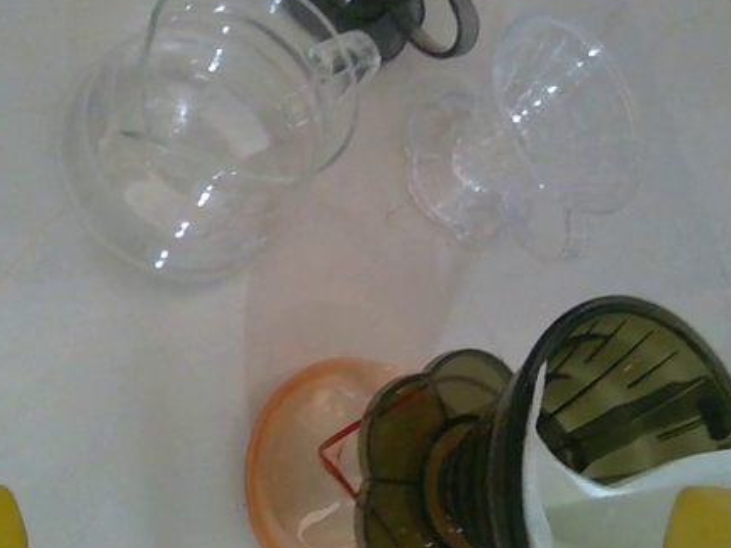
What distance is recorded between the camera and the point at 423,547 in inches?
8.75

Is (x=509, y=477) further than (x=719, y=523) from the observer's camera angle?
Yes

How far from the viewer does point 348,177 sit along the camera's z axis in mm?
352

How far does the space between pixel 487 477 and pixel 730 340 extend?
0.42 metres

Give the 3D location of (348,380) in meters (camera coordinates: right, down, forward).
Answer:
(-0.008, 0.051, 0.321)

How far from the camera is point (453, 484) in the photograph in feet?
0.72

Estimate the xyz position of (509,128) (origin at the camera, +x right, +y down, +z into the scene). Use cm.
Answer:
(6.5, -6.6, 30.7)

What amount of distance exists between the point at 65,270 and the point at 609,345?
0.21 metres

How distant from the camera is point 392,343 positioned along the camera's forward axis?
0.34 metres

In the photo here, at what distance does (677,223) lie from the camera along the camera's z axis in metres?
0.51

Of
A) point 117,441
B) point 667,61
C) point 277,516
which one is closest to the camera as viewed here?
point 117,441

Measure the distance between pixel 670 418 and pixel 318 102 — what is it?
0.22m

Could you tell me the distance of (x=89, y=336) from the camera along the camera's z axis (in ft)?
0.87

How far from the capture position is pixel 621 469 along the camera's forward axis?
0.23 m

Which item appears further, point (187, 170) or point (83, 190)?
point (187, 170)

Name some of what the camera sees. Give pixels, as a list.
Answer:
- clear plastic cone (536, 138)
- clear glass pitcher (207, 121)

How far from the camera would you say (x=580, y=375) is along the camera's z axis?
0.711ft

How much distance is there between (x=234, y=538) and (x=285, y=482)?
0.03 meters
